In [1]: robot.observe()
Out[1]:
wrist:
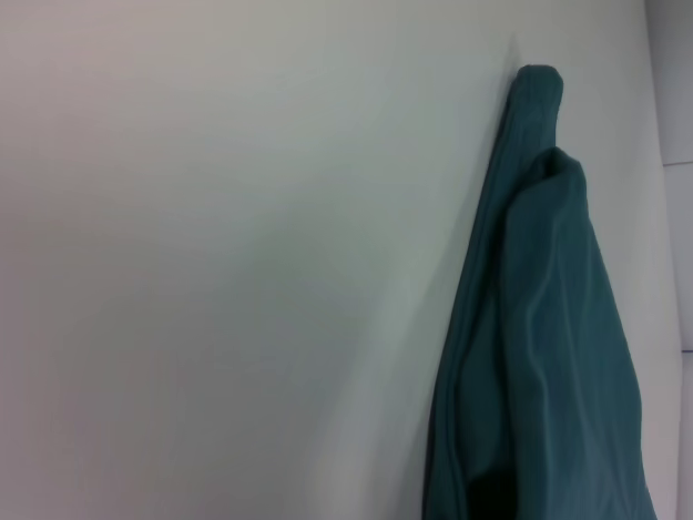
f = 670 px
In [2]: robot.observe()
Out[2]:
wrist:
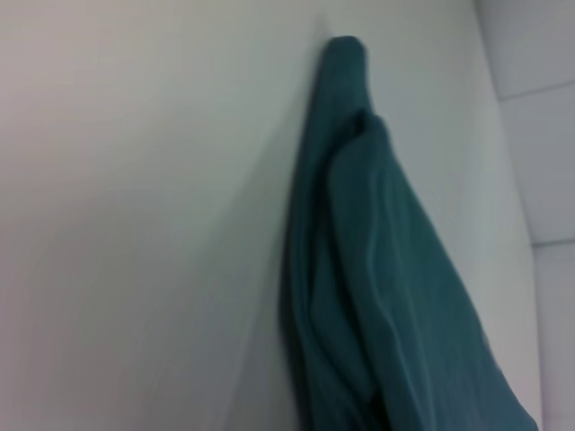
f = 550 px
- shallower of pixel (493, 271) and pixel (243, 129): Pixel (243, 129).
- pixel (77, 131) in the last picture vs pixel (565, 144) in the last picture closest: Pixel (77, 131) in the last picture.
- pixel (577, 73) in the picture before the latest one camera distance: 43.4 centimetres.
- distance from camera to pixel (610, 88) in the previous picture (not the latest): 55.0 centimetres.
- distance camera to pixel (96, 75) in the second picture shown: 13.8 centimetres.
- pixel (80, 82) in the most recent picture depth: 13.3 centimetres.
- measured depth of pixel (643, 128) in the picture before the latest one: 74.9 centimetres.
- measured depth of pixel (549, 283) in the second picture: 107.3 centimetres.
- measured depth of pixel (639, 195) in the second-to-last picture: 69.7 centimetres.
